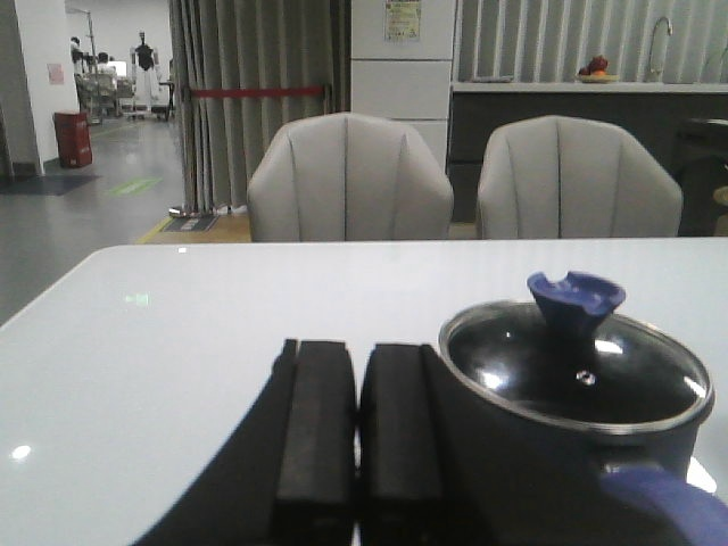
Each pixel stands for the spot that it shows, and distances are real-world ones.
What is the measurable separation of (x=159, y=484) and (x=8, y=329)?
335 millimetres

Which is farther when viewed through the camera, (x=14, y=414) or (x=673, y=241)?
(x=673, y=241)

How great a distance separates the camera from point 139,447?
1.384 ft

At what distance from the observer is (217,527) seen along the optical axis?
6.8 cm

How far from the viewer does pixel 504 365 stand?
0.360m

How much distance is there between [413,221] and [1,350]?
946 millimetres

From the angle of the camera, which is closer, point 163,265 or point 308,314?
point 308,314

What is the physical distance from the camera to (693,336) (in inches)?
24.26

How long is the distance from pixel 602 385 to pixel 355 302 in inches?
15.09

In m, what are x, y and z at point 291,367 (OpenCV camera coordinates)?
(-0.014, 0.023, 0.106)

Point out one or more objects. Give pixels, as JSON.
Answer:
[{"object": "pot", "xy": [545, 455]}]

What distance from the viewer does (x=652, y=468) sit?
286 millimetres

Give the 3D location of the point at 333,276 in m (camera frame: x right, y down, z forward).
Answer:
(-0.043, 0.040, 0.772)

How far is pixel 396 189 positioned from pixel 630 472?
112.7cm

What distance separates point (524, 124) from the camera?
141.8 cm

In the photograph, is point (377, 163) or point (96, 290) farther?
point (377, 163)

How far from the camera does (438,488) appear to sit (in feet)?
0.265

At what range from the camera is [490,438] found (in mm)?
86
